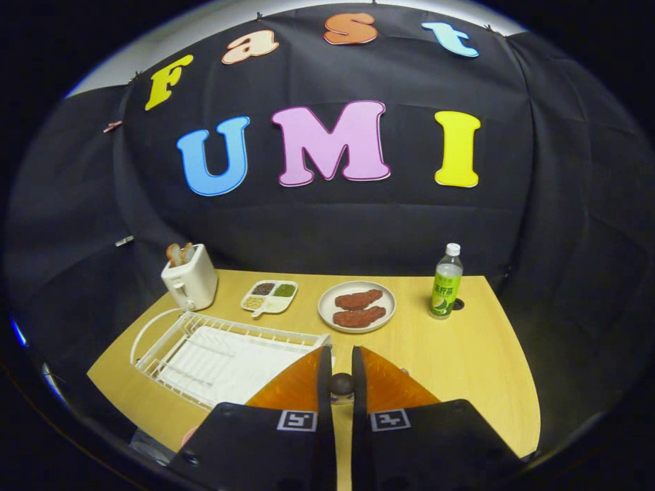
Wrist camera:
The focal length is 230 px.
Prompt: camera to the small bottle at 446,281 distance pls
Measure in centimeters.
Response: approximately 43.4 cm

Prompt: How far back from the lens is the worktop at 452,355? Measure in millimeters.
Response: approximately 369 mm

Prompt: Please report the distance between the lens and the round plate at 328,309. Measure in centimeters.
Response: approximately 56.5 cm

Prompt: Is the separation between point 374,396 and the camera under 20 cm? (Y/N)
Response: Y

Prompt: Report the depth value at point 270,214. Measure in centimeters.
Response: approximately 75.7 cm

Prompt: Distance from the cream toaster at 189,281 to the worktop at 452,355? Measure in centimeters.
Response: approximately 67.5 cm

